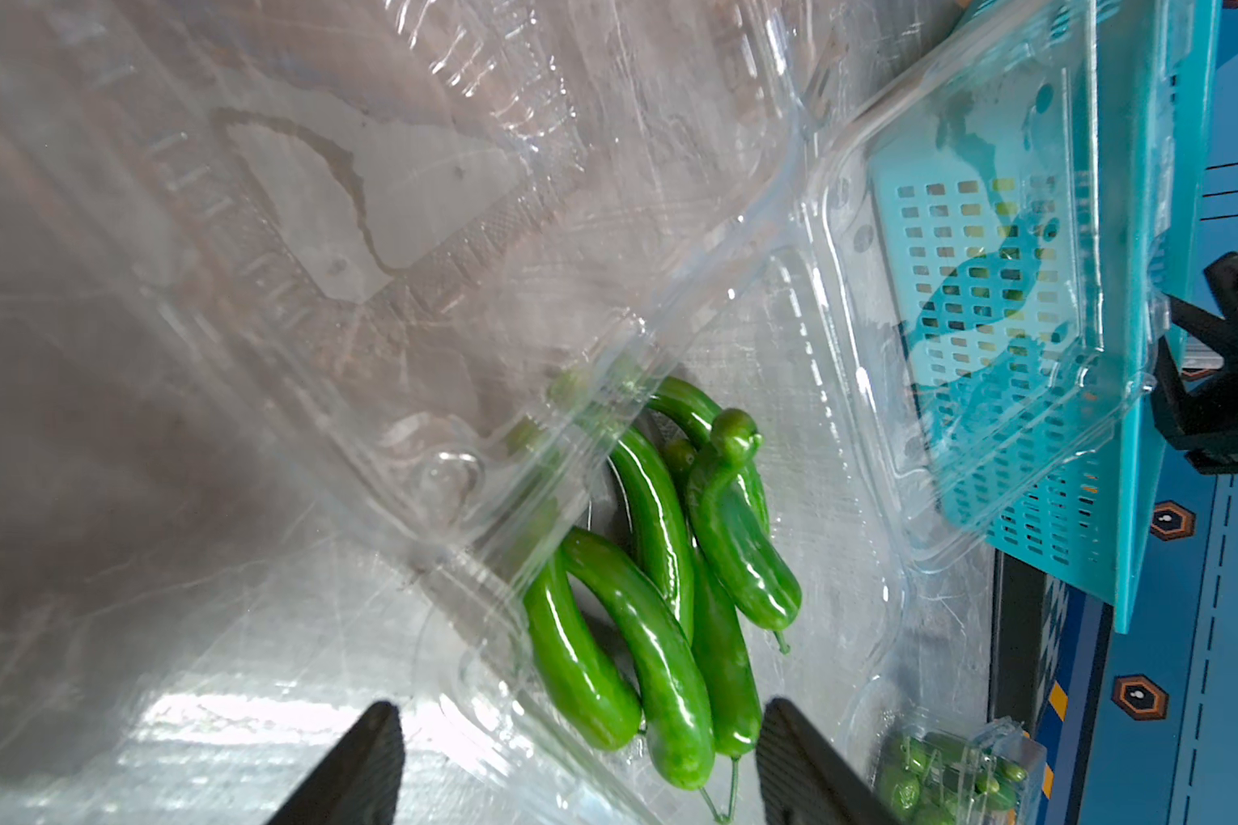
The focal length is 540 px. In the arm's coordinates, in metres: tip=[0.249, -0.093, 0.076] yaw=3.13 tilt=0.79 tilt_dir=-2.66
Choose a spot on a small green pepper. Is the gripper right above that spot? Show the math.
Small green pepper: at (680, 735)
Spot straight below the gripper: (427, 605)
Offset right in the picture ~ 0.053 m
Offset up in the picture ~ -0.037 m
Picture right, in the arm's axes = (cos(yaw), sin(yaw)) = (cos(3.13), sin(3.13)) = (-1.000, 0.012)
Picture up, in the arm's axes = (-sin(yaw), cos(yaw)) = (-0.012, -1.000)
Move = offset right * picture right + offset up * picture up = 0.053 * (-1.000, 0.012) + (-0.037) * (-0.012, -1.000) = (-0.053, 0.038) m
Goal = tip + move = (0.249, -0.093) + (-0.053, 0.038) = (0.196, -0.055) m
Distance to move = sqrt((-0.053)**2 + 0.038**2) = 0.065 m
Lined up (within 0.02 m)? 0.065 >= 0.02, so no
